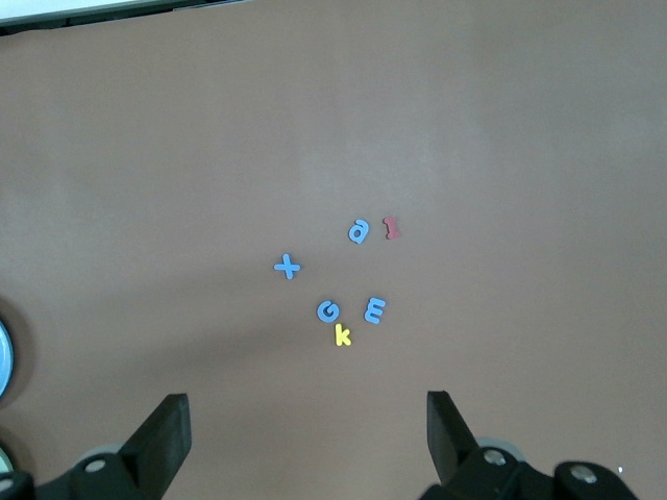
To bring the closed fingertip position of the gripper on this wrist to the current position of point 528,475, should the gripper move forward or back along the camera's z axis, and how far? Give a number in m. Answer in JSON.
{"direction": "back", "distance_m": 0.062}

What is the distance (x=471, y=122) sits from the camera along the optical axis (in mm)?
590

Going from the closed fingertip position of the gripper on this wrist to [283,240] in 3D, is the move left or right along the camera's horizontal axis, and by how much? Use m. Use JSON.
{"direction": "left", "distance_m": 0.065}

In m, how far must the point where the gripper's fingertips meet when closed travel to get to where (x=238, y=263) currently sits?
0.45

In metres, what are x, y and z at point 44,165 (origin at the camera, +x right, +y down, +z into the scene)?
(-0.417, -0.124, 0.571)

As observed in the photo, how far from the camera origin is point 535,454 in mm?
641

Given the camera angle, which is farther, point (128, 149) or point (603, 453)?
point (603, 453)

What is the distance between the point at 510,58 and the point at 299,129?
325 millimetres

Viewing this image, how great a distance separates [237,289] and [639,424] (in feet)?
2.21

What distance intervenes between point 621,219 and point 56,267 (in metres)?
0.85

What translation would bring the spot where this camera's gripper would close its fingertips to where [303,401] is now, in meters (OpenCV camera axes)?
(-0.038, 0.170, 0.453)

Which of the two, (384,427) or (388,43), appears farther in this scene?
(384,427)

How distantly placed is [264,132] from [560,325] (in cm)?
53.7

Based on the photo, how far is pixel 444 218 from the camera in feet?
1.97

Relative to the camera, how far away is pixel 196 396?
2.000 ft

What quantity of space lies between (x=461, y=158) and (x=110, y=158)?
508mm

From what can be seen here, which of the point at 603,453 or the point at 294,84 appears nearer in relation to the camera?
the point at 294,84

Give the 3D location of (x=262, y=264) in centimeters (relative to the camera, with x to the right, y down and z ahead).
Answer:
(-10.9, 1.8, 59.6)

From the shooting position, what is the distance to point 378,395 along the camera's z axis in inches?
24.46

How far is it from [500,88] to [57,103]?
2.088ft

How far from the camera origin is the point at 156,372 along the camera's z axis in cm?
60.4

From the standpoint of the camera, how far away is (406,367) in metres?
0.62

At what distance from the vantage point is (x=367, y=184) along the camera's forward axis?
0.59m

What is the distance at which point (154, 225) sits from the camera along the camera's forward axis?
0.58 m

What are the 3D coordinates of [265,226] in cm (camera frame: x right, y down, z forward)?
(-10.3, -3.7, 59.2)
